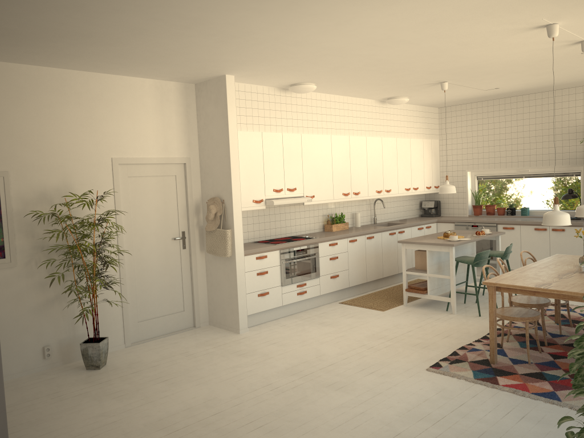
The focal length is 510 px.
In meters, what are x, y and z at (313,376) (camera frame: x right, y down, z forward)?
(0.19, 1.40, 4.39)

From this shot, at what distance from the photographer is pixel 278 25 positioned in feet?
12.8

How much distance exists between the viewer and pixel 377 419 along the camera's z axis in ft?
11.7

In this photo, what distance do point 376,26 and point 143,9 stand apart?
70.7 inches

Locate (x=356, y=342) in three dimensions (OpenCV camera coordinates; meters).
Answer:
(0.67, 1.32, 5.25)

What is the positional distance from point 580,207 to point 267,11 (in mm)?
3514

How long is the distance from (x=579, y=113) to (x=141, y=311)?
22.2 feet

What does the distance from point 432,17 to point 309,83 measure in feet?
8.22

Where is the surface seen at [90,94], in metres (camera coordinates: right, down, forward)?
(-2.04, -1.22, 5.14)

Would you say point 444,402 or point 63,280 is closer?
point 444,402

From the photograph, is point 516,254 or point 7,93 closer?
point 7,93

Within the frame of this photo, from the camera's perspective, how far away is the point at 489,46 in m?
4.85

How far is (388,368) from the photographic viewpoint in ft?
14.8

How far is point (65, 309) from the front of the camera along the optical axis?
16.4 ft

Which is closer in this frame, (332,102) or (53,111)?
(53,111)

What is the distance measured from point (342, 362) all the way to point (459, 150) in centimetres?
552

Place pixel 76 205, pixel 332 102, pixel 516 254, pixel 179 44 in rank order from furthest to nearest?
pixel 516 254 > pixel 332 102 > pixel 76 205 > pixel 179 44

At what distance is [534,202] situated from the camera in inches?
325

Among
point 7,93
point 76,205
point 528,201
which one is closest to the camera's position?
point 7,93

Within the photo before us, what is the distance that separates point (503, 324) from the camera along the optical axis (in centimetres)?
479

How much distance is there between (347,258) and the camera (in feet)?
23.3

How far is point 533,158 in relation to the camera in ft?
26.4

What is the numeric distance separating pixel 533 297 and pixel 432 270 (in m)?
1.49
